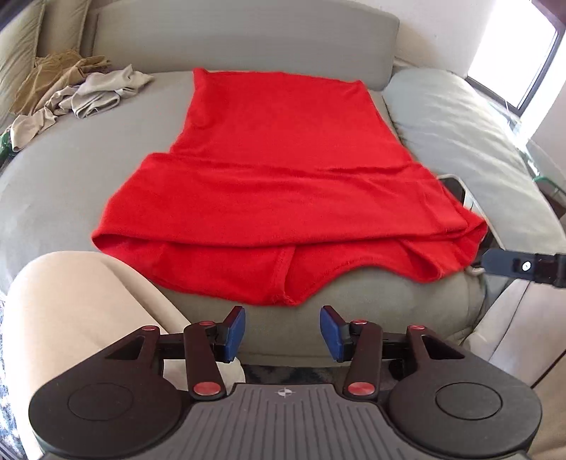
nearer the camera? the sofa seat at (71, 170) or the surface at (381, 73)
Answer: the sofa seat at (71, 170)
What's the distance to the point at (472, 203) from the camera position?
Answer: approx. 316 mm
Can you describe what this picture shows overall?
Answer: A red garment is spread out on a grey sofa, with some beige and brown cloth bunched up in a back corner. Two black gripper fingers reach in from the bottom of the view, and pale rounded shapes sit on either side of them.
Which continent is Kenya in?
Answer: Africa
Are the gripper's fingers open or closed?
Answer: The gripper is open, with a clear gap between its two fingers.
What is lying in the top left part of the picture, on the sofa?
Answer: It is a small heap of crumpled beige and brown cloth.
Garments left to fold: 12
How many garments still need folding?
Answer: 12 garments
